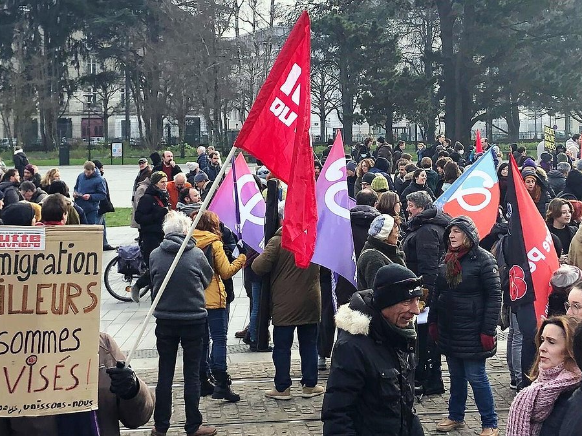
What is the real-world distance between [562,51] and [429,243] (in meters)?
37.4

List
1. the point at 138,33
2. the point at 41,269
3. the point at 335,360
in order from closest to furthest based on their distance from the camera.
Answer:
1. the point at 41,269
2. the point at 335,360
3. the point at 138,33

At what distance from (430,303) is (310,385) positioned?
147 centimetres

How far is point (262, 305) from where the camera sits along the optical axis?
744 centimetres

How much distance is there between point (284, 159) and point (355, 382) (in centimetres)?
171

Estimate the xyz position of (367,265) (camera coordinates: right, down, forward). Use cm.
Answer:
(59, 37, 665)

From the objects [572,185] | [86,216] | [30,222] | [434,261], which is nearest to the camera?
[30,222]

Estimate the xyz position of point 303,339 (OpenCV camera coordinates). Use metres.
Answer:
(0.11, 1.05, 7.43)

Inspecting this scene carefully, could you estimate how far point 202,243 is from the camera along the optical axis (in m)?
6.92

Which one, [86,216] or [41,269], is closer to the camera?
[41,269]

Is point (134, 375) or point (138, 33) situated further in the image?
point (138, 33)

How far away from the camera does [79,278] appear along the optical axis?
3.32 metres

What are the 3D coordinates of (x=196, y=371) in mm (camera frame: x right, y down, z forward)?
(-705, 1150, 6482)

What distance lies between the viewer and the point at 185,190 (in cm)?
1222

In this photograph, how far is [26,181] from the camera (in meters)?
12.5

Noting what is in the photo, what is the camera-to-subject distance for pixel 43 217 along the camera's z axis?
5.43m

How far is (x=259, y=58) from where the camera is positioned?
165 ft

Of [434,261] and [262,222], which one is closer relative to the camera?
[434,261]

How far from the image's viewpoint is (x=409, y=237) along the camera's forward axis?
24.5ft

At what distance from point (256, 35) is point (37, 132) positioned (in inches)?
788

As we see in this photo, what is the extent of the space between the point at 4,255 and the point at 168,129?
58797 mm

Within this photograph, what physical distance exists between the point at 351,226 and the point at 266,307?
3.57 ft

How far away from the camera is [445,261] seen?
6.30 meters
